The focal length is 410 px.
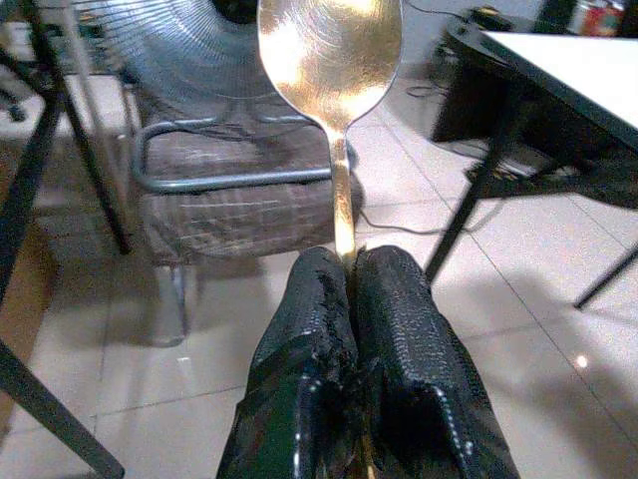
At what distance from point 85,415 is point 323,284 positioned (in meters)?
0.915

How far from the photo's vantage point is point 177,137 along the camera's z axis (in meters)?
0.781

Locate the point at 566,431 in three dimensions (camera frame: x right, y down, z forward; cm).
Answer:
(52.3, 41.6, 85.2)

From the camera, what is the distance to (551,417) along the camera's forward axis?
2.849ft

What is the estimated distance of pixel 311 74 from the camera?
129mm

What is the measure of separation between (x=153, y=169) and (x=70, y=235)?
460 mm

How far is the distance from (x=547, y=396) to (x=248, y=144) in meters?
0.846

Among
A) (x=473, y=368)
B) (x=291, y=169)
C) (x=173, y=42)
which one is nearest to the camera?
(x=473, y=368)

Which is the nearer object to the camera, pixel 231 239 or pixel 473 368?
pixel 473 368

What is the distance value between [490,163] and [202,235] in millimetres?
480

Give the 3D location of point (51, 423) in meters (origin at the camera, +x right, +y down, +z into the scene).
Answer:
(-0.354, 0.250, 0.534)

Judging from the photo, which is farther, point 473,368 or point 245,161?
point 245,161

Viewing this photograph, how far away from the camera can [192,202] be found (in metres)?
0.665

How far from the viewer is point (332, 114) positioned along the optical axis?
0.129 metres

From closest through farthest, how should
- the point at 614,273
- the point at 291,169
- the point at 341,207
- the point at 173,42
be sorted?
the point at 341,207
the point at 173,42
the point at 291,169
the point at 614,273

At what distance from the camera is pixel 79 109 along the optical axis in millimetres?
811

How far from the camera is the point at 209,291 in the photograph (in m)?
1.020

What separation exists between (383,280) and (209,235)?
2.120ft

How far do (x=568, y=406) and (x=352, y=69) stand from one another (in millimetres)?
1026

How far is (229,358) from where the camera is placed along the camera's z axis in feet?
2.934

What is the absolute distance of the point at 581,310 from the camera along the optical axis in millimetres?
1079

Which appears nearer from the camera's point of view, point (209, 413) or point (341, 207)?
point (341, 207)

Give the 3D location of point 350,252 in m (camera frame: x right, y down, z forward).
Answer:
(0.008, 0.005, 0.104)
